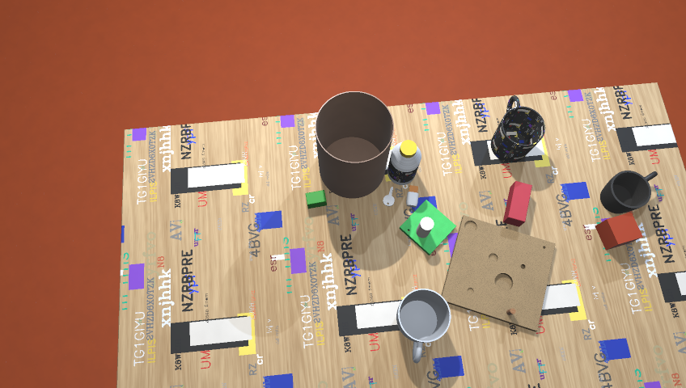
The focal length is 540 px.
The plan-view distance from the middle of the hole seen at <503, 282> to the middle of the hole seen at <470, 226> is 0.119m.
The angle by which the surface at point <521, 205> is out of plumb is 90°.
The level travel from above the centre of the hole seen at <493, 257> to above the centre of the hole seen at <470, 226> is 0.072m.
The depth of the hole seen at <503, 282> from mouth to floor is 0.009m.
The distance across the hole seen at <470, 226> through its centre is 0.024m.
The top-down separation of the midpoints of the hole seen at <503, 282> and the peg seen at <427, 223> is 0.175m.
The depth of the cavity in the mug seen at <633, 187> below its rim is 0.053m.
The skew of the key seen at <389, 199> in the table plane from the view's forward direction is 15°.
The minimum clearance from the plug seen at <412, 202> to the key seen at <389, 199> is 0.023m.
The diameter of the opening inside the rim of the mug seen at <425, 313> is 0.084m.
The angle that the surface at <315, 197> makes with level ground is 0°.
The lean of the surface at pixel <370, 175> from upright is 0°.
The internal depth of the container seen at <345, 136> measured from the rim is 0.186m.
